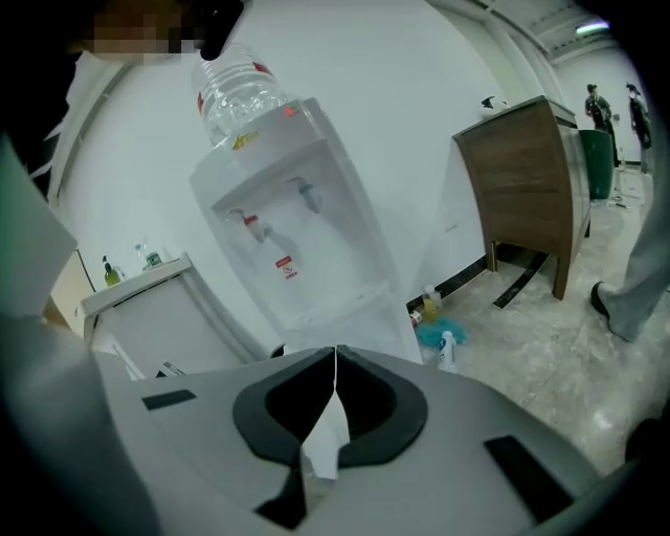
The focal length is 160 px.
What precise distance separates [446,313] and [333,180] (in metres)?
0.727

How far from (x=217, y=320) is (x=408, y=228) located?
0.970 m

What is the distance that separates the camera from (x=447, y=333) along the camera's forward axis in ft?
1.645

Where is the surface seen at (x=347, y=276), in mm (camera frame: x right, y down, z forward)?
(24, 23, 323)

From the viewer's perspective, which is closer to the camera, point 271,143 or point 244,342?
point 271,143

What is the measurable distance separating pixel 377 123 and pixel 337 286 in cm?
64.3

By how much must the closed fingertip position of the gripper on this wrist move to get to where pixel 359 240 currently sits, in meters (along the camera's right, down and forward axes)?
(0.053, -0.102, 0.190)

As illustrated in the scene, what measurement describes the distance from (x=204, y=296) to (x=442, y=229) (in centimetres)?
114.2

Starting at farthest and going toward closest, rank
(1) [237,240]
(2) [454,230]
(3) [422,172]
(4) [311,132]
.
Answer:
(2) [454,230] → (3) [422,172] → (1) [237,240] → (4) [311,132]

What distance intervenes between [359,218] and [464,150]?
2.410 feet

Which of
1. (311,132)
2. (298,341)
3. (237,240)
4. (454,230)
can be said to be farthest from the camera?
(454,230)

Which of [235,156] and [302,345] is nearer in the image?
[235,156]

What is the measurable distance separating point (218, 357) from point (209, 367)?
67 millimetres

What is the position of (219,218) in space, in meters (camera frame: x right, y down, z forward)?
(-0.223, -0.092, 0.257)

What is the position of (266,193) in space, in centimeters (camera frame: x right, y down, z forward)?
(-12.7, -13.5, 26.4)

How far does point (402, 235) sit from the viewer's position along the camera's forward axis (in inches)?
24.13

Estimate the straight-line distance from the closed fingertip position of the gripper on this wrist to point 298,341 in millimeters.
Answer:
260

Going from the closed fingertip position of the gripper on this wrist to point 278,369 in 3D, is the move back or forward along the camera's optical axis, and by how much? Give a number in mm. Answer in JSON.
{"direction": "back", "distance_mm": 37}

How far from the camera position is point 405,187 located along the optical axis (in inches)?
22.14

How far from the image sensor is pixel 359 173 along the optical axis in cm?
53.7

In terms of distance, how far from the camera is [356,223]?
0.284 metres

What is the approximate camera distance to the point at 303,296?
1.090ft

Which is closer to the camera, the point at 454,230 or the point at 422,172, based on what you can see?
the point at 422,172

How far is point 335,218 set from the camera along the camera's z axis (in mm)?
289

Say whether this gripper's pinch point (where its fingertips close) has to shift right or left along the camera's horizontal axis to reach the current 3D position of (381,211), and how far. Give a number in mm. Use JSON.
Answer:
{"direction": "right", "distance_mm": 186}

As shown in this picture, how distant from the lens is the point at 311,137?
0.728 ft

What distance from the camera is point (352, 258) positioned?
312mm
